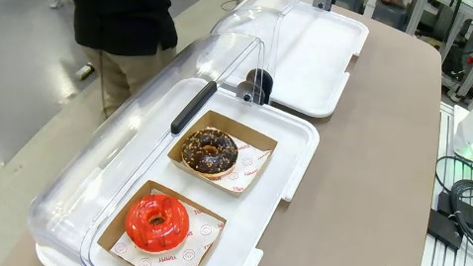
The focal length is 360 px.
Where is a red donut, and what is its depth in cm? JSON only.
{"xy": [157, 220], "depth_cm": 50.8}
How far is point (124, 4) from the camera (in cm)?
78.1
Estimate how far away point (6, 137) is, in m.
1.642
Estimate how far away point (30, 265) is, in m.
0.465
